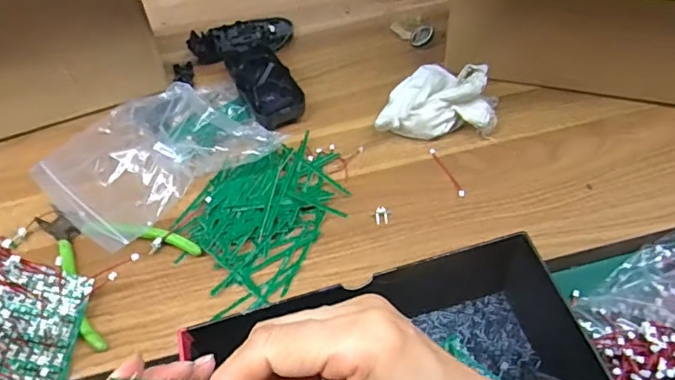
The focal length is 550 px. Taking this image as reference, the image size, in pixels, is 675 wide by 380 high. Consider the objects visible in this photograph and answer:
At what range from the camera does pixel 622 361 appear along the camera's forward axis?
0.39 meters

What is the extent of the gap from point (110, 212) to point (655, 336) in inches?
17.33

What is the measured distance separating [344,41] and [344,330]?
462mm

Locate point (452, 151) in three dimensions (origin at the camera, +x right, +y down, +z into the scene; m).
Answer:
(0.105, -0.035, 0.501)

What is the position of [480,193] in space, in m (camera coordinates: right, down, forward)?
(0.123, 0.003, 0.471)

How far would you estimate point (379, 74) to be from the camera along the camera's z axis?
576 millimetres

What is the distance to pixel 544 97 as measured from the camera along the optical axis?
0.53m

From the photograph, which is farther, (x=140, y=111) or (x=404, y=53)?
(x=404, y=53)

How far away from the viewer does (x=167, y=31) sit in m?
0.64

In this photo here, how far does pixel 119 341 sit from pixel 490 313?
11.04 inches

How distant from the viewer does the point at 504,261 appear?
1.321 ft

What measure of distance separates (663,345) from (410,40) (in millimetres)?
379

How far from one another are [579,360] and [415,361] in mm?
174

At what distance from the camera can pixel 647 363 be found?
38.0 cm

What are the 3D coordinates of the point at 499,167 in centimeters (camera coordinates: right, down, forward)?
(14.4, -2.0, 48.6)

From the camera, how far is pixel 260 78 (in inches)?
21.66

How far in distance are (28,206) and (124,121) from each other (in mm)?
114

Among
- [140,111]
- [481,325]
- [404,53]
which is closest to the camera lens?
[481,325]

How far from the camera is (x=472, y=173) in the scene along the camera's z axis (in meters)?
0.48

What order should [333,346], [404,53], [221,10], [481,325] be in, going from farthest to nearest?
[221,10] → [404,53] → [481,325] → [333,346]

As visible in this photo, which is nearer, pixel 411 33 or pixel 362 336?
pixel 362 336

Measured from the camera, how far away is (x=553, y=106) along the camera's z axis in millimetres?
524

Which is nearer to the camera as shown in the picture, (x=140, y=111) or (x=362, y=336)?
(x=362, y=336)
